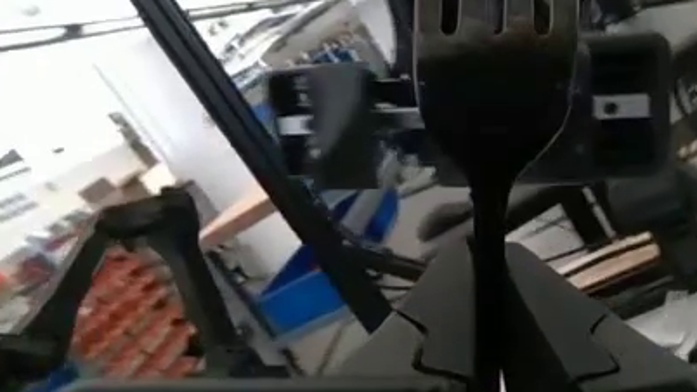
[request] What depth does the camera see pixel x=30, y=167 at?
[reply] 428.7 centimetres
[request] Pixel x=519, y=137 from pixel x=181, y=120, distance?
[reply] 440.5 centimetres
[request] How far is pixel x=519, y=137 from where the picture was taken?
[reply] 9.8 centimetres
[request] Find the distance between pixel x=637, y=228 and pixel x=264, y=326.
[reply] 210.6 centimetres
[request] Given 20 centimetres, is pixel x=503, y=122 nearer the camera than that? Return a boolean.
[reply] True
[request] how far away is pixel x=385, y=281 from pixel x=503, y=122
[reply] 63.1 centimetres
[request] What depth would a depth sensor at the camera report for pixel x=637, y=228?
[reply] 61.3 centimetres
